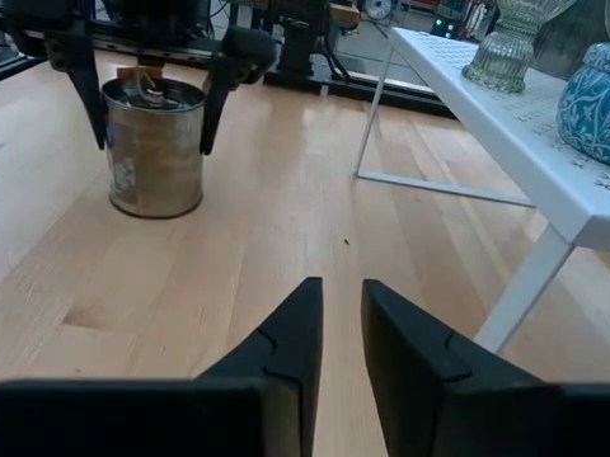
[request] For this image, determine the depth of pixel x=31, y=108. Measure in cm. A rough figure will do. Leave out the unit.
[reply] 45
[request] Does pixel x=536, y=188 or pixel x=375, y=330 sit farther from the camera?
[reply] pixel x=536, y=188
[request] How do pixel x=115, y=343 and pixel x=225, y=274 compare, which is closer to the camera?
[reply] pixel x=115, y=343
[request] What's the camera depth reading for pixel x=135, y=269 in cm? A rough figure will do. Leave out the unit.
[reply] 28
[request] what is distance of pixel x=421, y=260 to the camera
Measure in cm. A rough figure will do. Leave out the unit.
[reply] 36
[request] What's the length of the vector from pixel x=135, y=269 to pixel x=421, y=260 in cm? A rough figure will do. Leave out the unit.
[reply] 23
